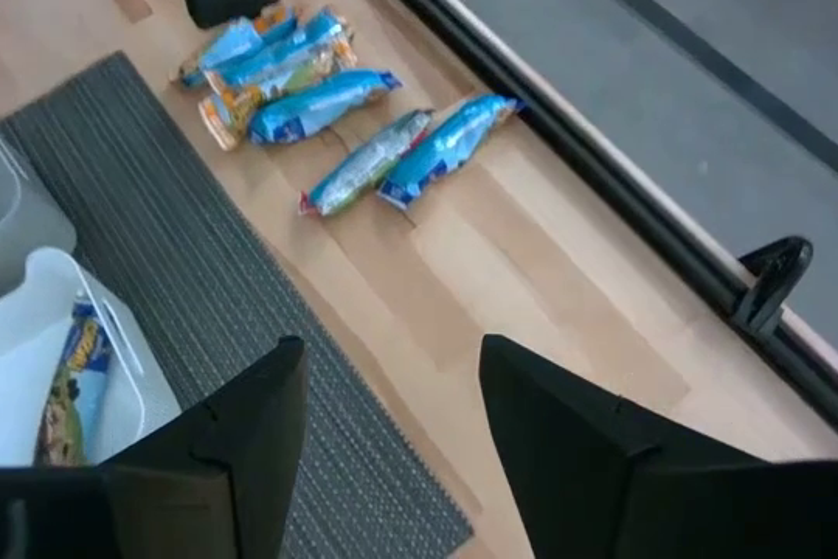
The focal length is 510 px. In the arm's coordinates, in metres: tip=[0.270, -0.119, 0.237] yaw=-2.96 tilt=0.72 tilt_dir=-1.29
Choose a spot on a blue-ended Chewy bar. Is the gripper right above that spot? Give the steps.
Blue-ended Chewy bar: pixel (455, 140)
Spot straight below the gripper: (403, 430)
Error right in the picture ≈ 0.044 m
Error up in the picture ≈ 0.207 m
Picture right, in the arm's axes = (cos(yaw), sin(yaw)) = (cos(-2.96), sin(-2.96)) = (-0.984, -0.181)
Picture up, in the arm's axes = (-sin(yaw), cos(yaw)) = (0.181, -0.984)
Move = error right × picture right + error up × picture up = 0.044 × (-0.984, -0.181) + 0.207 × (0.181, -0.984) = (-0.006, -0.212) m
Target = tip + move = (0.270, -0.119) + (-0.006, -0.212) = (0.264, -0.331) m
Length of the move = √((-0.006)² + (-0.212)²) = 0.212 m
Lined up (within 0.02 m)? 0.212 ≥ 0.02, so no
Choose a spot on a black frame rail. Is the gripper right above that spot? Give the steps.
Black frame rail: pixel (744, 303)
Spot straight below the gripper: (403, 430)
Error right in the picture ≈ 0.228 m
Error up in the picture ≈ 0.080 m
Picture right, in the arm's axes = (cos(yaw), sin(yaw)) = (cos(-2.96), sin(-2.96)) = (-0.984, -0.181)
Picture up, in the arm's axes = (-sin(yaw), cos(yaw)) = (0.181, -0.984)
Move = error right × picture right + error up × picture up = 0.228 × (-0.984, -0.181) + 0.080 × (0.181, -0.984) = (-0.210, -0.120) m
Target = tip + move = (0.270, -0.119) + (-0.210, -0.120) = (0.060, -0.239) m
Length of the move = √((-0.210)² + (-0.120)²) = 0.242 m
Lined up (within 0.02 m)? 0.242 ≥ 0.02, so no
